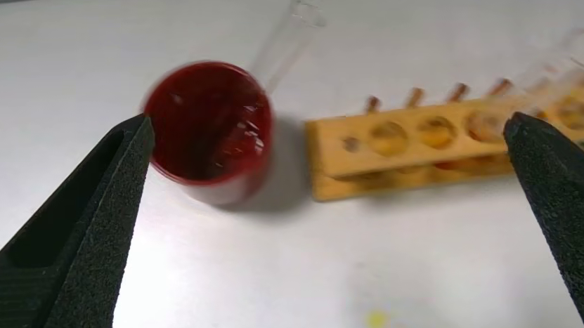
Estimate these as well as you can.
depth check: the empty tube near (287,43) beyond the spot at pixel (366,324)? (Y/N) Y.
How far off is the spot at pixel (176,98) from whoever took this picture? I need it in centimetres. Around 29.9 cm.
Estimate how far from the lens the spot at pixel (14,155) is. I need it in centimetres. Around 36.5 cm.
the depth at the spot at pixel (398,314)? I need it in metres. Around 0.327 m.
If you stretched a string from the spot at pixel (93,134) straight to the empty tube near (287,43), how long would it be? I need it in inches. Around 7.0 in.
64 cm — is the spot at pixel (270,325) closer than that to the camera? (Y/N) Y.
